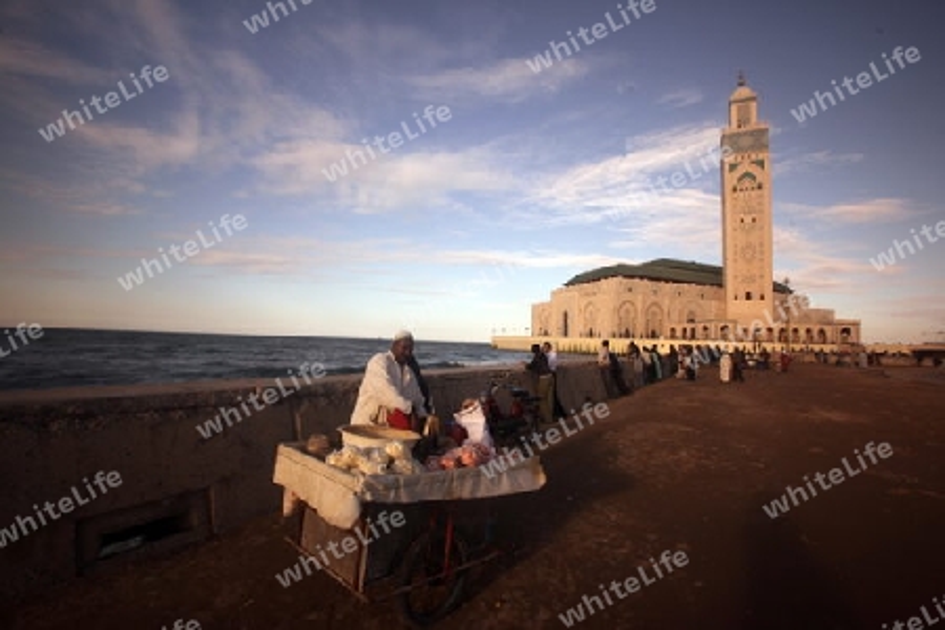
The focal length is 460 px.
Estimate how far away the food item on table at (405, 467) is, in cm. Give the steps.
Opposite edges: (390, 466), (423, 467)
Real span ≈ 24.4 cm
Span in the image = √((423 - 390)² + (467 - 466)²) = 33 px
Depth = focal length × real span / span in the image = 460 × 24.4 / 33 = 340.1 cm
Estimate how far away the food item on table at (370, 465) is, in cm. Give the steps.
Opposite edges: (356, 465), (389, 463)
Real span ≈ 23.2 cm
Span in the image = √((389 - 356)² + (465 - 463)²) = 33 px
Depth = focal length × real span / span in the image = 460 × 23.2 / 33 = 323.4 cm
